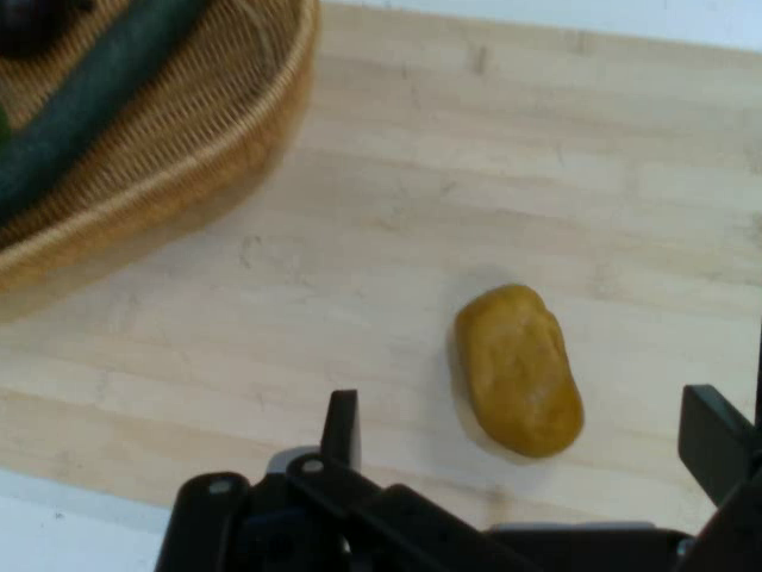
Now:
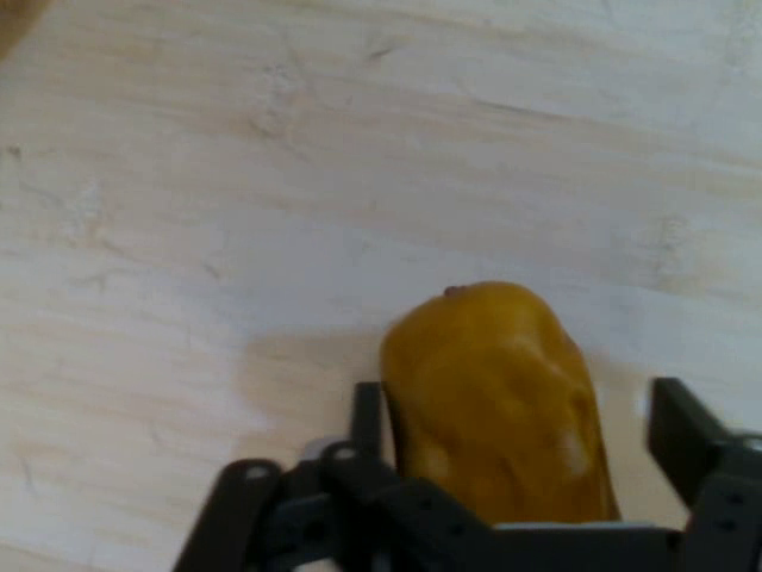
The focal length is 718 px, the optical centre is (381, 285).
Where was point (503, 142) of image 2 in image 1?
[511, 230]
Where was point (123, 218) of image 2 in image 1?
[315, 274]
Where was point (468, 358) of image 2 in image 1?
[500, 315]
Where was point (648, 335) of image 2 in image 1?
[594, 323]
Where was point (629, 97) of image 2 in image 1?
[575, 206]
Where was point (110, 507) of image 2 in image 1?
[311, 422]
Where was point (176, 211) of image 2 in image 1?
[342, 270]
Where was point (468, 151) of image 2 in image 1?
[494, 235]
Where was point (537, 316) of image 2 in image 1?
[532, 297]
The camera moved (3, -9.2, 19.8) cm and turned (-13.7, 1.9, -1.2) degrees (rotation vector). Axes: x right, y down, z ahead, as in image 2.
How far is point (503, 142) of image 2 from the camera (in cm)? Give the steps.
Match in image 1: (511, 230)
Lens distortion: small
Corrected for the turn = (511, 230) rotated by (13.7, -1.9, 1.2) degrees = (495, 54)
Disparity in y = 54 − 142 = -88 px
Pixels from centre = 54 − 285 = -231 px
Depth = (focal length × move down − pixels from centre × move ahead) ÷ disparity = (718 × (-9.2) − (-231) × 19.8) ÷ (-88) = (-6605.6 − (-4573.8)) ÷ (-88) = -2031.8 ÷ (-88) = 23.1 cm
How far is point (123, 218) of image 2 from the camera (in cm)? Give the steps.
Match in image 1: (315, 274)
Lens distortion: small
Corrected for the turn = (315, 274) rotated by (13.7, -1.9, 1.2) degrees = (290, 96)
Disparity in x = 290 − 123 = 167 px
Pixels from centre = 290 − 381 = -91 px
Depth = (focal length × move right − pixels from centre × move ahead) ÷ disparity = (718 × 3 − (-91) × 19.8) ÷ 167 = (2154 − (-1801.8)) ÷ 167 = 3955.8 ÷ 167 = 23.7 cm
